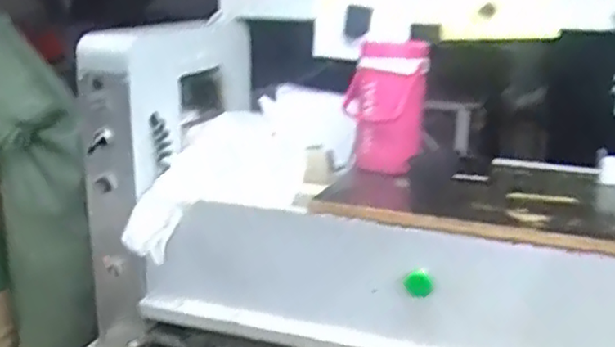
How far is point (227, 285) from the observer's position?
1.09m

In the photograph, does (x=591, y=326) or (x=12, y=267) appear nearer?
(x=591, y=326)

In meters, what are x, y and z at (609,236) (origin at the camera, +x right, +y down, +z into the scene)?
(0.397, 0.082, 0.857)

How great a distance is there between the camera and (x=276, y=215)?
100.6 cm

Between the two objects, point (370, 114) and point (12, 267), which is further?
point (12, 267)

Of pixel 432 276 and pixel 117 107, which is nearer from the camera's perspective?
pixel 432 276

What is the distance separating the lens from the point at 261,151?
1.26 meters

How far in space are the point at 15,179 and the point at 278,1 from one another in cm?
82.6

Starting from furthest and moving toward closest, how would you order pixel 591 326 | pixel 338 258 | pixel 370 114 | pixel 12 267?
1. pixel 12 267
2. pixel 370 114
3. pixel 338 258
4. pixel 591 326

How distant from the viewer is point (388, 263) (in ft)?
3.23

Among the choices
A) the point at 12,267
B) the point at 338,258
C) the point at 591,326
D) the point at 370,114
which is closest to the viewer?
the point at 591,326

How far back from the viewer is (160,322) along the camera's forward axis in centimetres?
115.6

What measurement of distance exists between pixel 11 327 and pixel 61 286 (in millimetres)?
254

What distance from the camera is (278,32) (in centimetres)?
126.4

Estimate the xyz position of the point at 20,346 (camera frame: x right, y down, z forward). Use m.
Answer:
(-0.783, 0.471, 1.777)

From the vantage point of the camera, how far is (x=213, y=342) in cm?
113.9

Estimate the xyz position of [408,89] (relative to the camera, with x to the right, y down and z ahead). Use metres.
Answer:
(0.170, -0.141, 1.100)

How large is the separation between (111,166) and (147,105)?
12.0cm

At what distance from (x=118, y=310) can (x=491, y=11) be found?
879 millimetres

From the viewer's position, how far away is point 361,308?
40.72 inches

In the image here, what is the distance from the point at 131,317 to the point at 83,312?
534 mm

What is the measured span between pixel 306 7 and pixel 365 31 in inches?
5.39

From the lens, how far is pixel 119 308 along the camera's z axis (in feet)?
3.98
